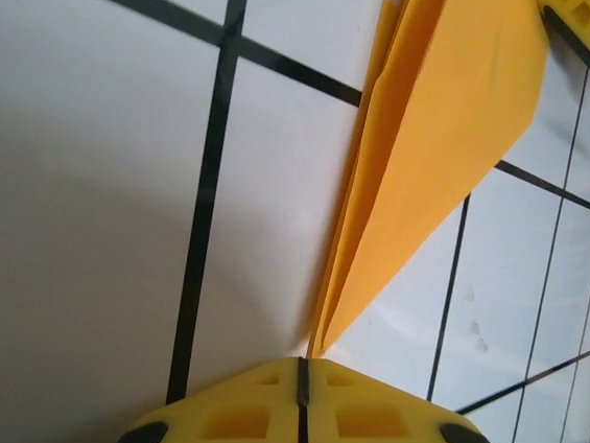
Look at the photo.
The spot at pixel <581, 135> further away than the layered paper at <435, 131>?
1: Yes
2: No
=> 1
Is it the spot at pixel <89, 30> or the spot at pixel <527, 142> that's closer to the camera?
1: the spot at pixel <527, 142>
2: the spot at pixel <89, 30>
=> 2
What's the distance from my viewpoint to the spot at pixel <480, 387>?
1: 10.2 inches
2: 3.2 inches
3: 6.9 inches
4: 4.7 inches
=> 3
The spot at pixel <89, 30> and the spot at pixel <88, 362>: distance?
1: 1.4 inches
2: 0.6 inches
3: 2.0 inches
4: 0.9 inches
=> 3
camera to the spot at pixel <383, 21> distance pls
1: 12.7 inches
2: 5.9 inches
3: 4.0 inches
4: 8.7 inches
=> 3
